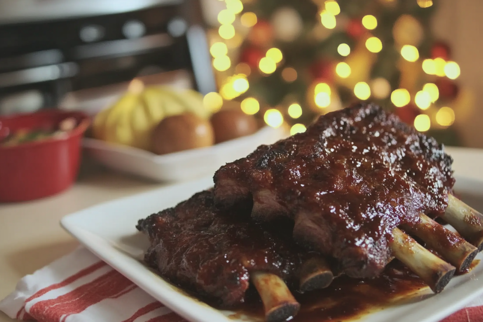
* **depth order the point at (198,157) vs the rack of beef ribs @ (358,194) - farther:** point at (198,157)
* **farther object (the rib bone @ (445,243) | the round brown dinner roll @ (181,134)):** round brown dinner roll
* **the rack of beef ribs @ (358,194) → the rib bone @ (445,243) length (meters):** 0.077
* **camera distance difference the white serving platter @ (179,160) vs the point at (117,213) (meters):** 0.133
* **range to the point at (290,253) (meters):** 0.512
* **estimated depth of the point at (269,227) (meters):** 0.537
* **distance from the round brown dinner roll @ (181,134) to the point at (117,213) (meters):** 0.187
